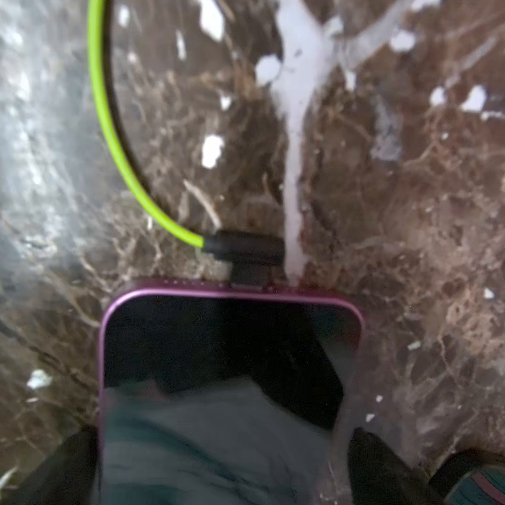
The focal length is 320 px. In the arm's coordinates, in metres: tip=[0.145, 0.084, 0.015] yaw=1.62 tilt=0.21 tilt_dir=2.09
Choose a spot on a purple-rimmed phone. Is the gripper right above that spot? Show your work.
Purple-rimmed phone: at (225, 342)
Spot straight below the gripper: (220, 449)
Offset right in the image ≈ 0.002 m
Offset up in the image ≈ 0.035 m
Image right, in the arm's axes = (cos(yaw), sin(yaw)) = (cos(1.62), sin(1.62)) = (-0.049, 0.999)
Image up, in the arm's axes = (-sin(yaw), cos(yaw)) = (-0.999, -0.049)
Move = offset right × image right + offset up × image up = 0.002 × (-0.049, 0.999) + 0.035 × (-0.999, -0.049) = (-0.035, 0.000) m
Target = tip + move = (0.145, 0.084) + (-0.035, 0.000) = (0.110, 0.084) m
Distance to move = √((-0.035)² + 0.000²) = 0.035 m
Lined up (within 0.02 m)? 0.035 ≥ 0.02, so no
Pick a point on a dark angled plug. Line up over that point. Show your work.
Dark angled plug: at (243, 254)
Spot straight below the gripper: (220, 449)
Offset right in the image ≈ 0.007 m
Offset up in the image ≈ 0.057 m
Image right, in the arm's axes = (cos(yaw), sin(yaw)) = (cos(1.62), sin(1.62)) = (-0.049, 0.999)
Image up, in the arm's axes = (-sin(yaw), cos(yaw)) = (-0.999, -0.049)
Move = offset right × image right + offset up × image up = 0.007 × (-0.049, 0.999) + 0.057 × (-0.999, -0.049) = (-0.057, 0.004) m
Target = tip + move = (0.145, 0.084) + (-0.057, 0.004) = (0.088, 0.088) m
Distance to move = √((-0.057)² + 0.004²) = 0.057 m
Lined up already (within 0.02 m)? 0.057 ≥ 0.02, so no
